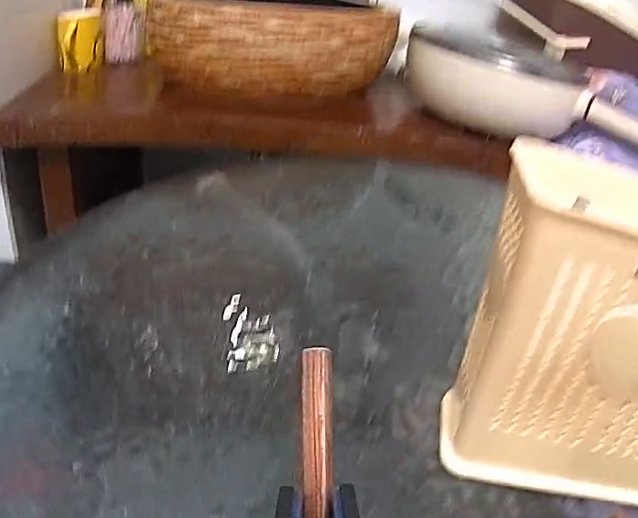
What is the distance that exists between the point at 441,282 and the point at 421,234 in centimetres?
7.5

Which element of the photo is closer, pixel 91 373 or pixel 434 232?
pixel 91 373

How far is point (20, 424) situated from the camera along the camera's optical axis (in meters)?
0.26

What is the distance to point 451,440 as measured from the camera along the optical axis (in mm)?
281

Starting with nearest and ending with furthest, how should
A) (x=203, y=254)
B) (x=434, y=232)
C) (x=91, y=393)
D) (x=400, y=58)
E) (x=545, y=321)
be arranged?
(x=545, y=321)
(x=91, y=393)
(x=203, y=254)
(x=434, y=232)
(x=400, y=58)

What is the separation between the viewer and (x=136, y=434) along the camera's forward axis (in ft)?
0.89

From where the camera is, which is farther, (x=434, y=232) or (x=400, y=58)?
(x=400, y=58)

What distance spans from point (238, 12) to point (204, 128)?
0.16m

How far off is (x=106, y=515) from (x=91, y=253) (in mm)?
236

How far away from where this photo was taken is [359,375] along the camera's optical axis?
329 mm

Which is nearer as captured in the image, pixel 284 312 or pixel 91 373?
pixel 91 373

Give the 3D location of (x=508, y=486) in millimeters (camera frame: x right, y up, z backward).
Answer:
(101, -116, -265)

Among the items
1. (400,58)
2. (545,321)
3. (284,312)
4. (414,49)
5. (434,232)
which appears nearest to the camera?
(545,321)

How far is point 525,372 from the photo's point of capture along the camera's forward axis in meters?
0.23

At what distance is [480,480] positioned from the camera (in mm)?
267

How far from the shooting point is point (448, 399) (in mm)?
311

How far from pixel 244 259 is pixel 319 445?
30.4 centimetres

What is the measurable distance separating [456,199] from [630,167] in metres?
0.36

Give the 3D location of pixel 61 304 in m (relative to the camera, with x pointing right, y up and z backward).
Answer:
(-0.176, -0.026, -0.356)

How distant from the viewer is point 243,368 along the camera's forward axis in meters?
0.32

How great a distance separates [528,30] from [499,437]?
2.723 ft

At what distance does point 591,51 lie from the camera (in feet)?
2.87

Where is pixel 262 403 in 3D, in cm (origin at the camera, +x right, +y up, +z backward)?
(-3.1, -7.9, -30.0)
